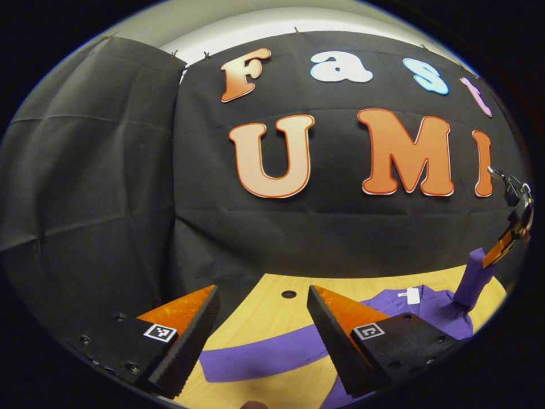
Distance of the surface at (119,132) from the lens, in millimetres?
Depth: 486mm.

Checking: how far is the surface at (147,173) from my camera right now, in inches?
26.2in from the camera.

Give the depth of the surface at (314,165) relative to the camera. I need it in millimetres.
Its depth is about 634mm.

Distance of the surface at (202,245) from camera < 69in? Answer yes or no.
Yes

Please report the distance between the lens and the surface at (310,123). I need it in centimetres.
The camera is 59.9cm from the surface at (310,123).

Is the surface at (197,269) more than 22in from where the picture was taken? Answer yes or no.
Yes

